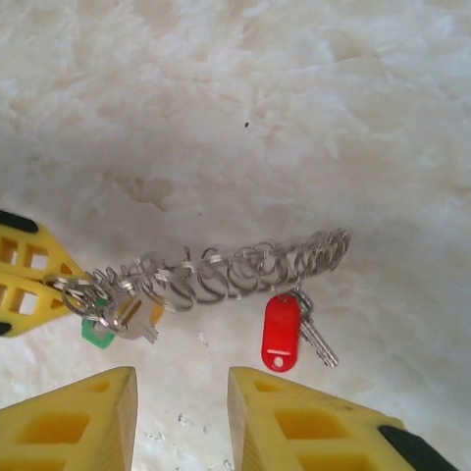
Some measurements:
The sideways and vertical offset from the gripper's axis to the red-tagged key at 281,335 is 6.1 cm to the right and 8.2 cm down.
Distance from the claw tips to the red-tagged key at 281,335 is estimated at 15.5 cm.
